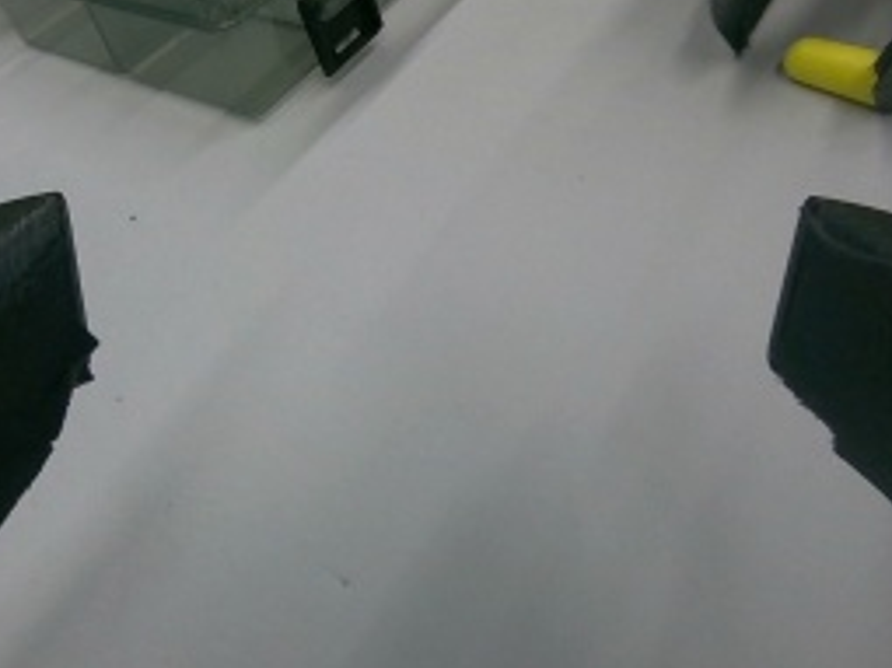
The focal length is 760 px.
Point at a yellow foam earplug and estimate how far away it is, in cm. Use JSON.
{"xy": [827, 64], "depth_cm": 18.6}
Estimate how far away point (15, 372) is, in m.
0.078
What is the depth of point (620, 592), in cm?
12.2
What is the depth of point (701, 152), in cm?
18.6
